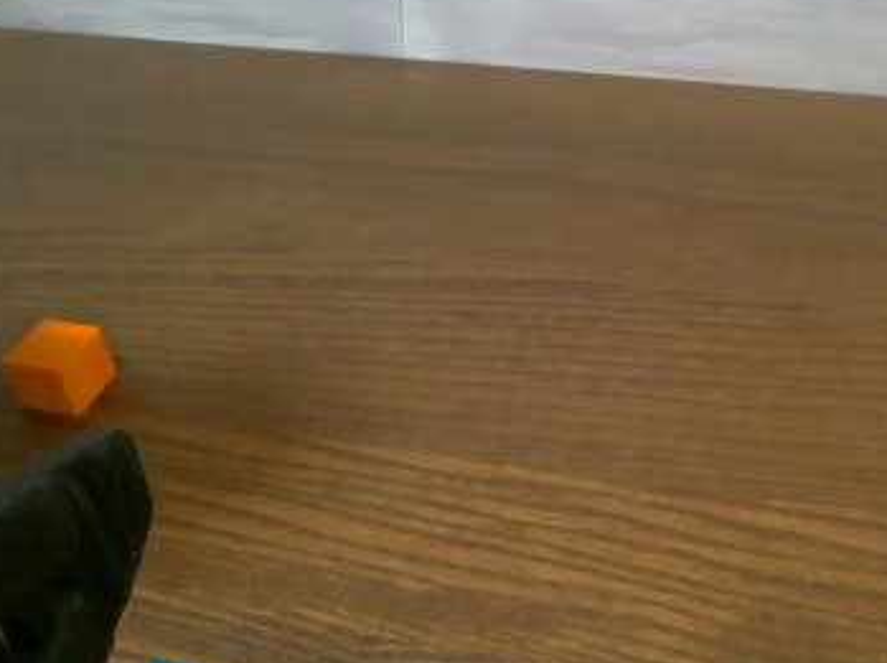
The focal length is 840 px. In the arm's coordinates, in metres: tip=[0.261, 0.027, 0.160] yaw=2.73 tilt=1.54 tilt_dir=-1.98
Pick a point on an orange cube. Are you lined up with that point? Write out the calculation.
Orange cube: at (57, 364)
Where the gripper would land if it went straight down: below the picture
Error right in the picture ≈ -0.197 m
Error up in the picture ≈ 0.182 m
Picture right, in the arm's axes = (cos(yaw), sin(yaw)) = (cos(2.73), sin(2.73)) = (-0.916, 0.400)
Picture up, in the arm's axes = (-sin(yaw), cos(yaw)) = (-0.400, -0.916)
Move = error right × picture right + error up × picture up = -0.197 × (-0.916, 0.400) + 0.182 × (-0.400, -0.916) = (0.108, -0.246) m
Target = tip + move = (0.261, 0.027) + (0.108, -0.246) = (0.369, -0.219) m
Distance to move = √(0.108² + (-0.246)²) = 0.269 m
Lined up (within 0.02 m)? 0.269 ≥ 0.02, so no
